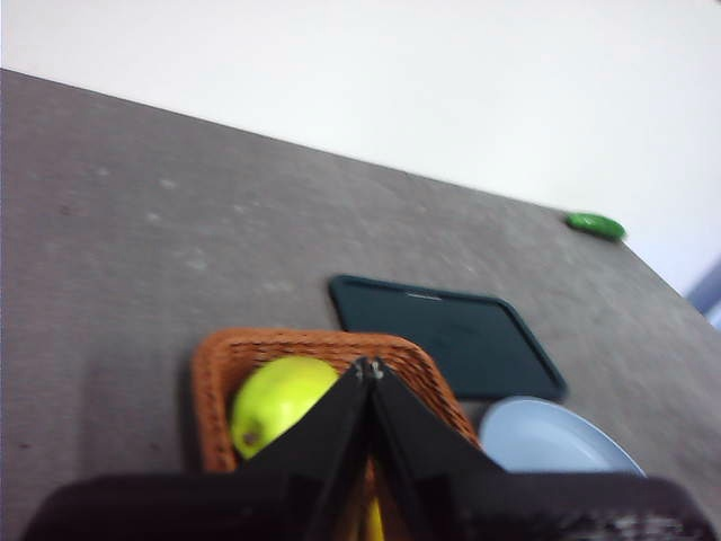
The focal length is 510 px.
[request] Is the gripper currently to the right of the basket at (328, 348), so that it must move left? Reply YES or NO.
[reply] YES
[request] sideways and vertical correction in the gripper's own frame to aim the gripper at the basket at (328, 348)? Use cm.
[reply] It's 3.2 centimetres to the left and 12.4 centimetres down in the gripper's frame.
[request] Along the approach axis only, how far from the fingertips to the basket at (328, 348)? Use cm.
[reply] It's 23.7 centimetres.
